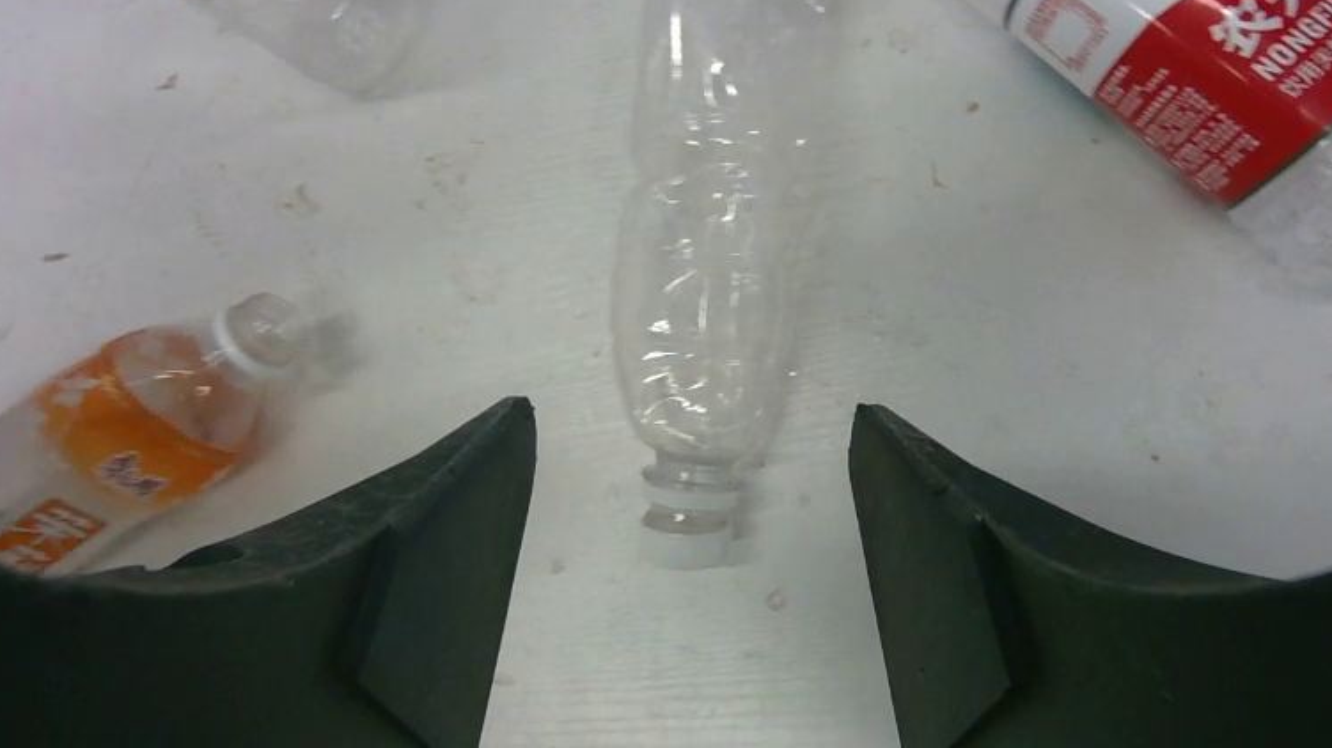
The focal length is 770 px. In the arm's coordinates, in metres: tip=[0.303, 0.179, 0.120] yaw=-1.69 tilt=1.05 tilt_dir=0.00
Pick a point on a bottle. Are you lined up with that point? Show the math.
Bottle: at (133, 429)
Spot straight below the gripper: (760, 430)
Error right in the picture ≈ -0.206 m
Error up in the picture ≈ -0.001 m
Picture right, in the arm's axes = (cos(yaw), sin(yaw)) = (cos(-1.69), sin(-1.69)) = (-0.119, -0.993)
Picture up, in the arm's axes = (-sin(yaw), cos(yaw)) = (0.993, -0.119)
Move = error right × picture right + error up × picture up = -0.206 × (-0.119, -0.993) + (-0.001) × (0.993, -0.119) = (0.024, 0.205) m
Goal = tip + move = (0.303, 0.179) + (0.024, 0.205) = (0.327, 0.384) m
Distance to move = √(0.024² + 0.205²) = 0.206 m
Lined up (within 0.02 m)? 0.206 ≥ 0.02, so no
